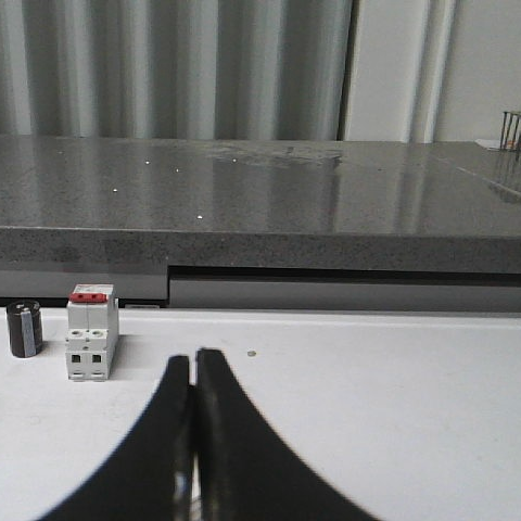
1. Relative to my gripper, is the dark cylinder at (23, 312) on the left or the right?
Left, as far as I can tell.
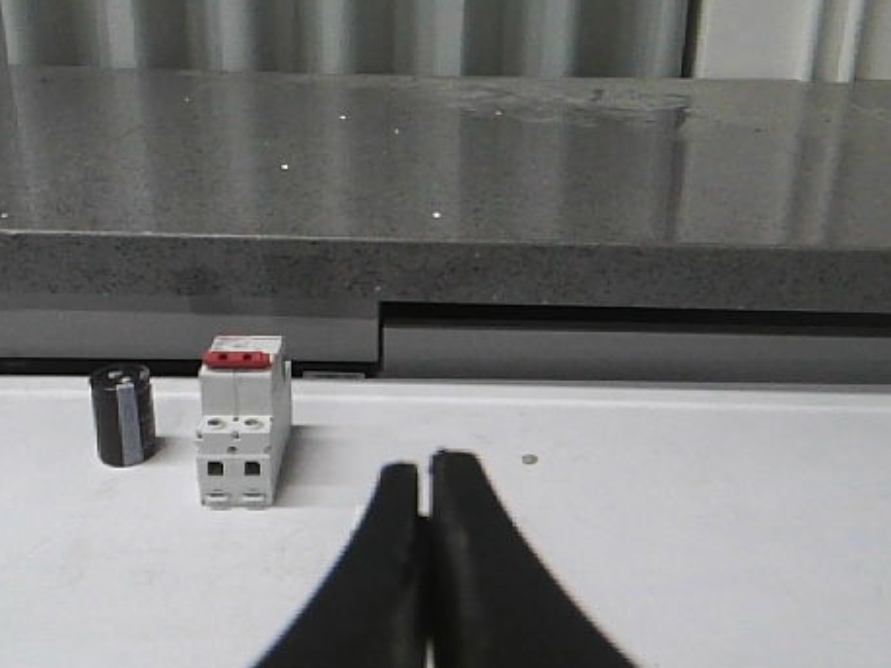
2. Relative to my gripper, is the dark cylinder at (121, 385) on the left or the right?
Left, as far as I can tell.
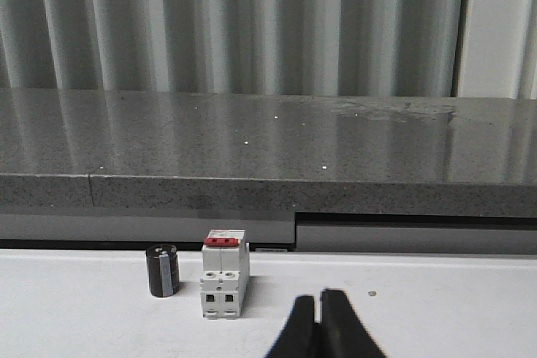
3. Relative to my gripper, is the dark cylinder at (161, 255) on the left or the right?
Left, as far as I can tell.
